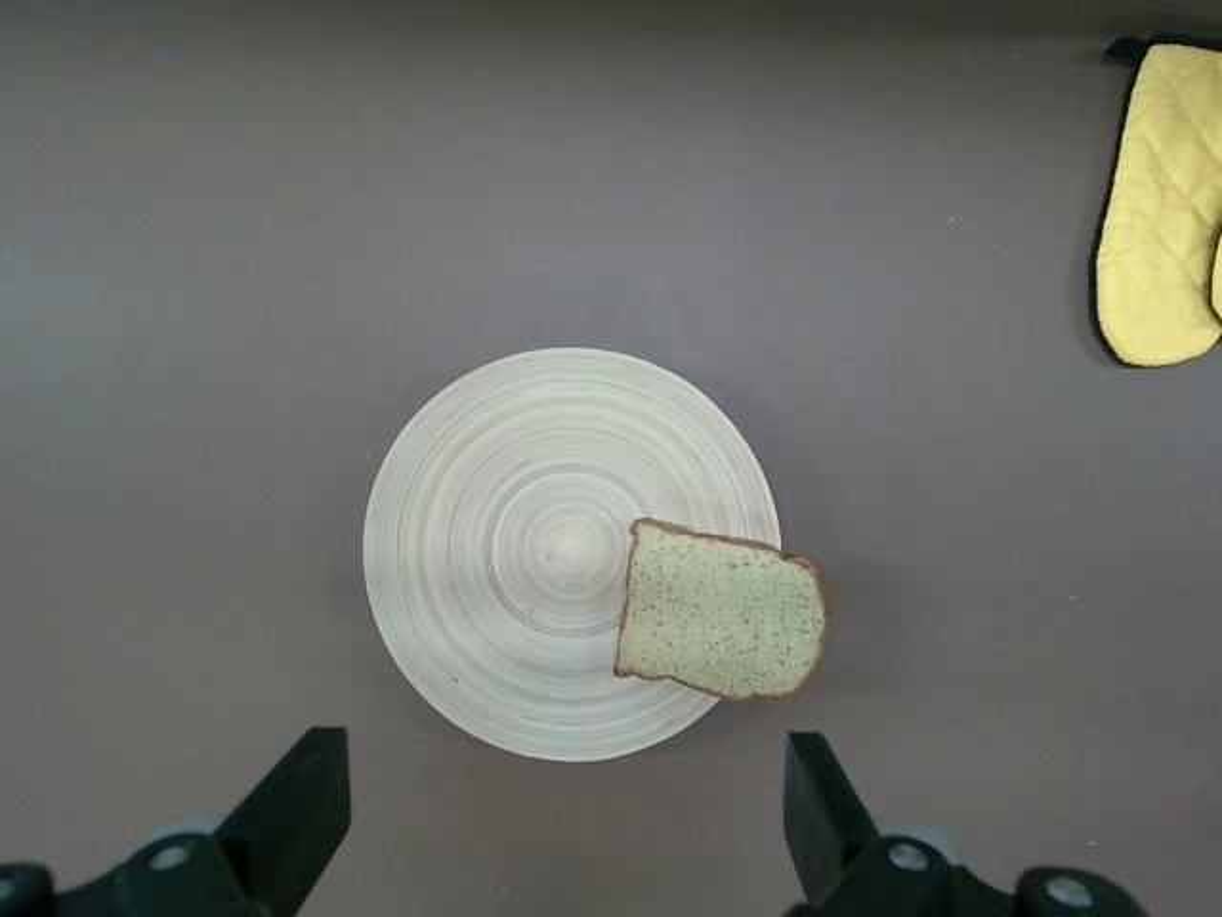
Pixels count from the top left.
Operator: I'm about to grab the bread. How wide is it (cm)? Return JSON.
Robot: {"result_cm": 13.8}
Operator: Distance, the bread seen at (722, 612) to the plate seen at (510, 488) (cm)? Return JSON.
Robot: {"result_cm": 17.9}
